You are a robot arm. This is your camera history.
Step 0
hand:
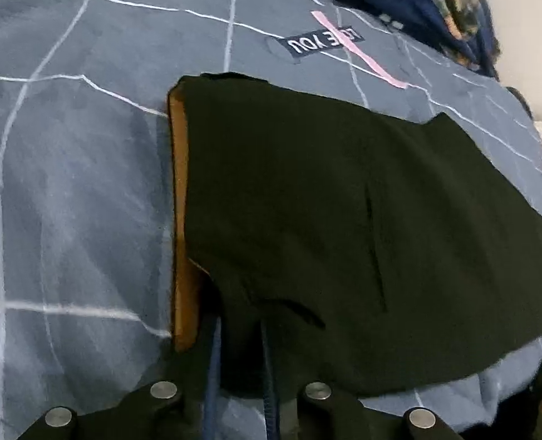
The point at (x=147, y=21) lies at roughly 21.2 cm from the camera.
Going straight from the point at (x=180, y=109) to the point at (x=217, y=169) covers 3.8 cm.
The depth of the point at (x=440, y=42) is 45.5 cm.
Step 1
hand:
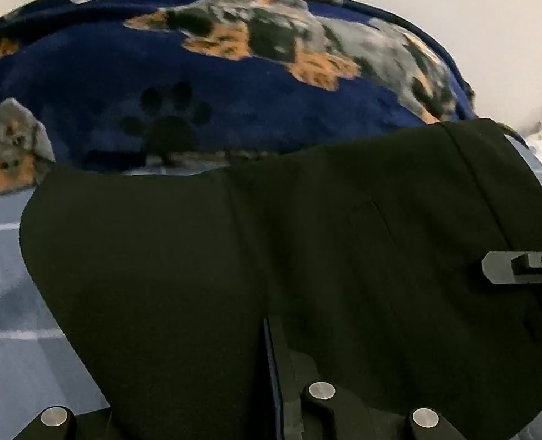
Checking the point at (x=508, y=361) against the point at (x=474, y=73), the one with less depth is the point at (x=508, y=361).
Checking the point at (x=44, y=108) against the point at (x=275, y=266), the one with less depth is the point at (x=275, y=266).
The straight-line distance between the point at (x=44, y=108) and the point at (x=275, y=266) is 24.1 cm.
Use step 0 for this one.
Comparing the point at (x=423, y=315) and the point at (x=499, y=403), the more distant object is the point at (x=499, y=403).
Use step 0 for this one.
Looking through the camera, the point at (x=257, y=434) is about 13.3 cm away.
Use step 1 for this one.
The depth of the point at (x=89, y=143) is 25.5 cm.
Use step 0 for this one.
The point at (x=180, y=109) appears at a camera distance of 15.5 cm.
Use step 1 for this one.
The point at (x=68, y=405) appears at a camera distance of 14.6 cm.
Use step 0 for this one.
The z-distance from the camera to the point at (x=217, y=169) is 14.7 cm.
